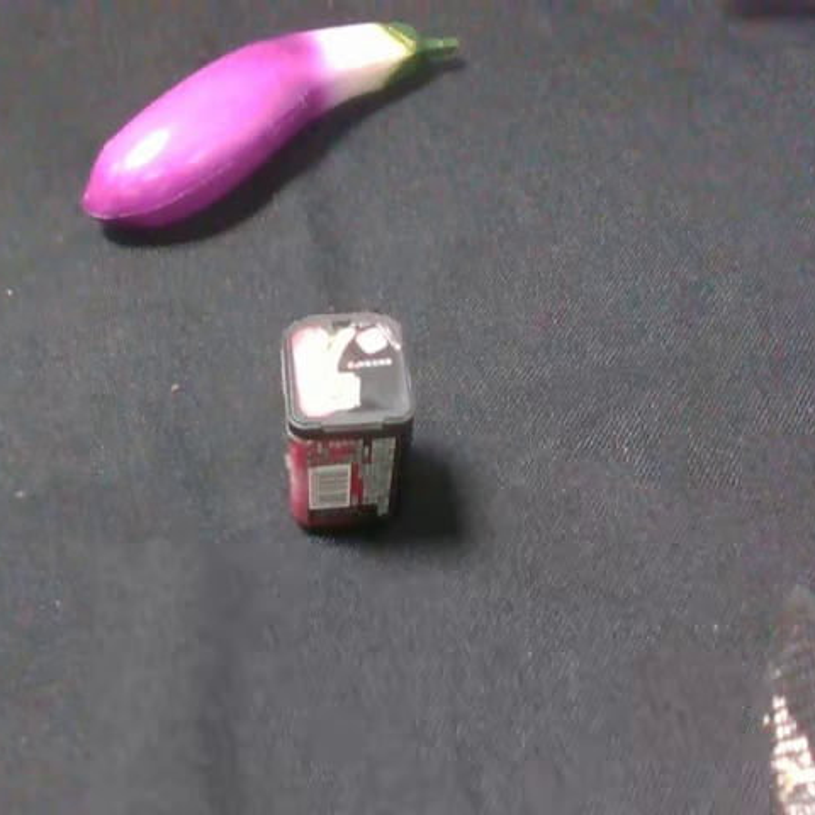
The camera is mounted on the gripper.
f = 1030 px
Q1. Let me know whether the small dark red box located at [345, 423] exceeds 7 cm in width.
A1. no

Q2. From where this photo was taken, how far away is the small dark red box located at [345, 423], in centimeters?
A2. 33.5

